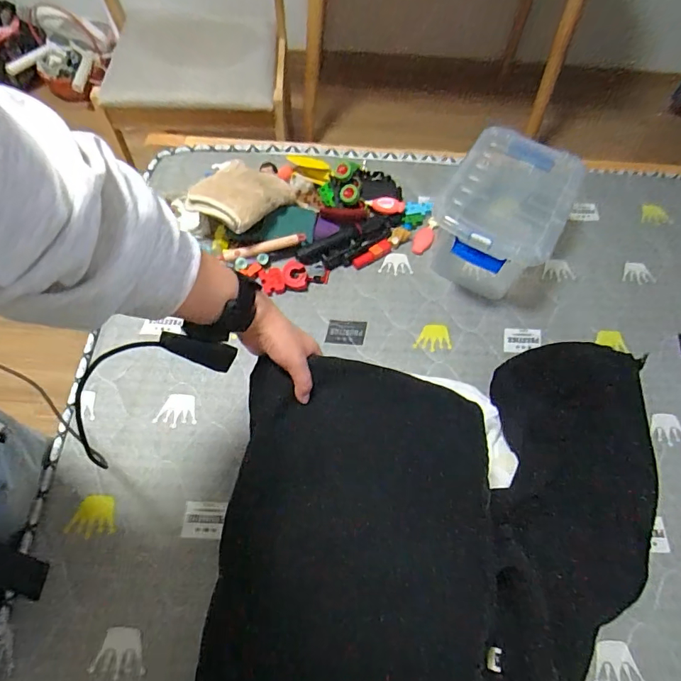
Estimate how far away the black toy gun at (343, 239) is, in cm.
88.4
